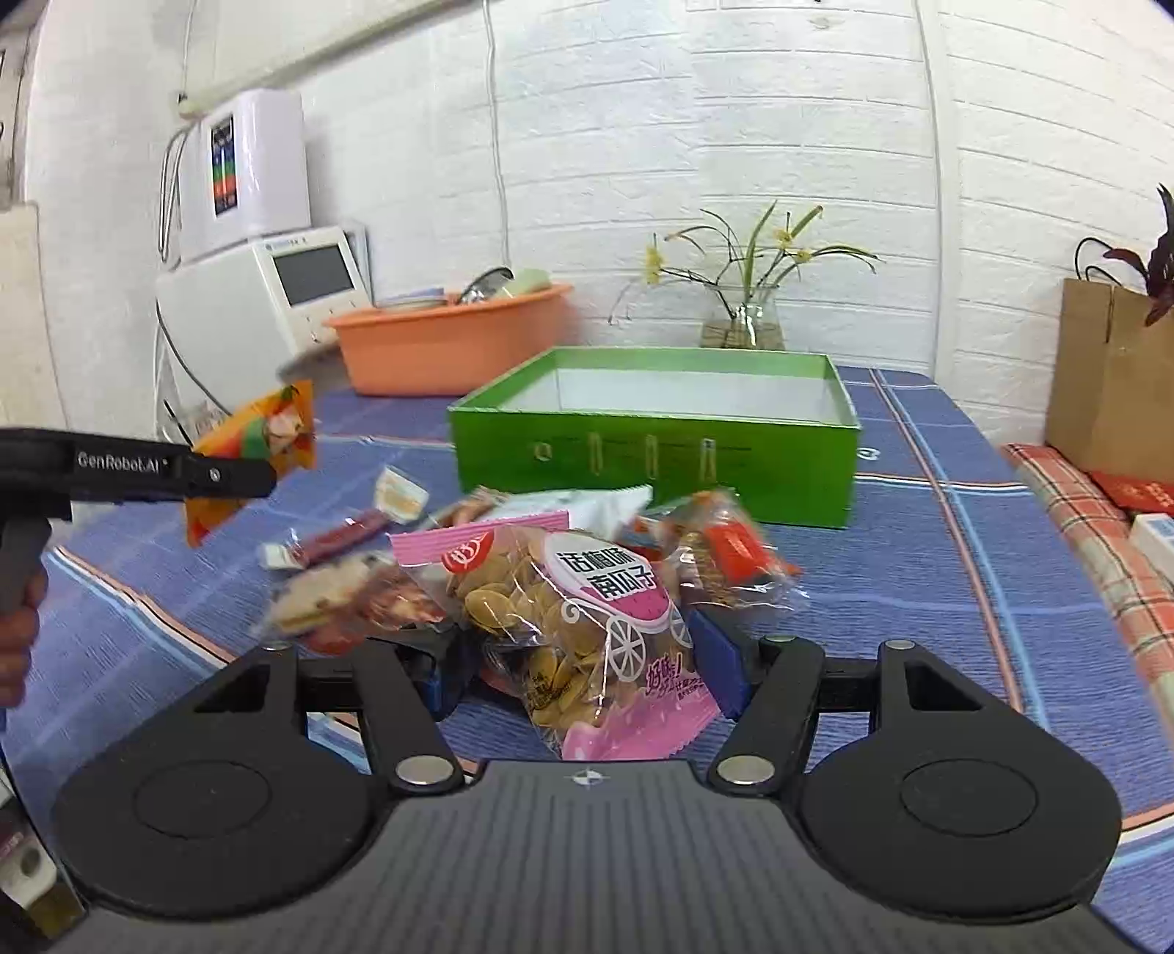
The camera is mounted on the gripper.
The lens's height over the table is 17.9 cm.
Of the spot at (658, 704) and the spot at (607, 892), the spot at (607, 892) is higher.
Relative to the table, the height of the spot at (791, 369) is 5.5 cm.
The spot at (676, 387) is 3.2 cm above the table.
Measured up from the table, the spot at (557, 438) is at 5.3 cm.
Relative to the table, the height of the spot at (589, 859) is 12.8 cm.
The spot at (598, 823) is 12.7 cm above the table.
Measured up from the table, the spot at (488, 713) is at 0.0 cm.
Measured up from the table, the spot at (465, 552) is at 11.2 cm.
